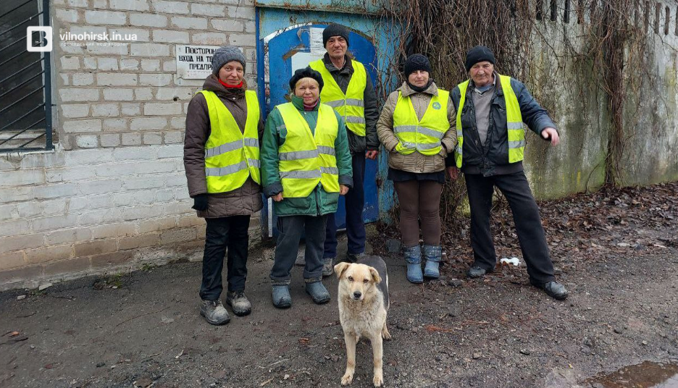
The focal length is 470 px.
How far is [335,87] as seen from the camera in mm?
4629

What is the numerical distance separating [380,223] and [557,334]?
9.16 ft

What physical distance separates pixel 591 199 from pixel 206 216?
21.1 ft

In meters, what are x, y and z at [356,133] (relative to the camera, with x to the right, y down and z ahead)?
(0.18, -0.60, 4.70)

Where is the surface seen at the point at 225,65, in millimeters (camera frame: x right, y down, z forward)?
(-882, -1000, 3686)

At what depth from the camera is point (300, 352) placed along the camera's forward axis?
3.42m

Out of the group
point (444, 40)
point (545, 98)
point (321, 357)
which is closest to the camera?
point (321, 357)

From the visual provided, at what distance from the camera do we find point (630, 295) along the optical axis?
4.32 m

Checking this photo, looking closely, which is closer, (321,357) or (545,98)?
(321,357)

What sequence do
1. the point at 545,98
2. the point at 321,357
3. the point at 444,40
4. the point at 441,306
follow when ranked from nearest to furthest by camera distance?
1. the point at 321,357
2. the point at 441,306
3. the point at 444,40
4. the point at 545,98

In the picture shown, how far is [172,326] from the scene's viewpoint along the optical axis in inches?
152

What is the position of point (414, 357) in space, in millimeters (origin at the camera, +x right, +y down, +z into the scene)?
(535, 1160, 3350)

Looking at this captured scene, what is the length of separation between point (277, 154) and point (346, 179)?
0.67 meters

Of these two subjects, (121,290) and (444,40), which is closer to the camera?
(121,290)

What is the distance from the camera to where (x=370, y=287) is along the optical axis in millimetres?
3070

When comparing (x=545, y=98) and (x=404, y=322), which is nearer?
(x=404, y=322)

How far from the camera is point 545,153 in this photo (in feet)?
24.0

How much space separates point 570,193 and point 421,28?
156 inches

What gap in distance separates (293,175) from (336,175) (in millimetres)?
418

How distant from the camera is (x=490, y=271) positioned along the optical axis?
190 inches

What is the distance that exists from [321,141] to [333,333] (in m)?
1.58

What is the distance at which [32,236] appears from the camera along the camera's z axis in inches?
174

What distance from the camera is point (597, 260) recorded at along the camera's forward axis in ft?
17.1
